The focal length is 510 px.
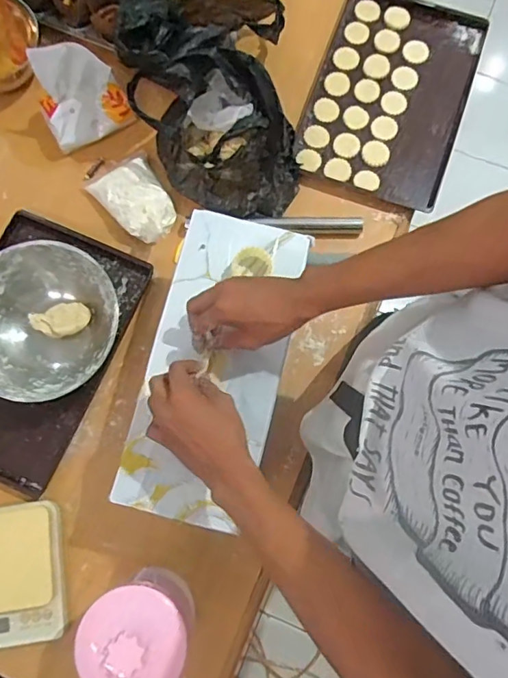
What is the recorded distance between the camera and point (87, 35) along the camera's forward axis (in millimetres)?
850

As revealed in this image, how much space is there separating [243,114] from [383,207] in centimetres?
26.0

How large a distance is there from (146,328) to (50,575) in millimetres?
363

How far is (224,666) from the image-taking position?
27.49 inches

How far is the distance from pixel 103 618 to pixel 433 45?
0.974 m

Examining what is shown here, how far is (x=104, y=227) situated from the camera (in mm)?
807

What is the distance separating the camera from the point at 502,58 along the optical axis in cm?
194.8

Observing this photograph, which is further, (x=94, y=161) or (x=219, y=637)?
(x=94, y=161)

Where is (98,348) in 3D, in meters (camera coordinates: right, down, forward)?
(-0.230, 0.014, 0.756)

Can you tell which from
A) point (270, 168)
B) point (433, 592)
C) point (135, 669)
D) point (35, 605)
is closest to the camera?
point (433, 592)

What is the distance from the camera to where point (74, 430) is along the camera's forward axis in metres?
0.736

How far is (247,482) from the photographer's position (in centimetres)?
46.5

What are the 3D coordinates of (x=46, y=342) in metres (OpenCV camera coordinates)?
(-0.314, 0.006, 0.773)

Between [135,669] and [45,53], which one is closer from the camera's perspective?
[135,669]

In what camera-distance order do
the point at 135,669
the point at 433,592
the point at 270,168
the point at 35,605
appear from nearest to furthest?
the point at 433,592 → the point at 135,669 → the point at 35,605 → the point at 270,168

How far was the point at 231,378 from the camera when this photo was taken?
0.614m

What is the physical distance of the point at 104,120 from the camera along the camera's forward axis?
0.800 meters

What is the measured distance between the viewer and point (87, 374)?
2.303 ft

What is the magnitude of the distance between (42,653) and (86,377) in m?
0.369

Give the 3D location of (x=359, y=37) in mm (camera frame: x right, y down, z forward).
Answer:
(177, -506, 856)

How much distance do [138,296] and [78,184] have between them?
214mm

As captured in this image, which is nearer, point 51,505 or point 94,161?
point 51,505

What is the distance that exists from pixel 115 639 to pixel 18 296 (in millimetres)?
478
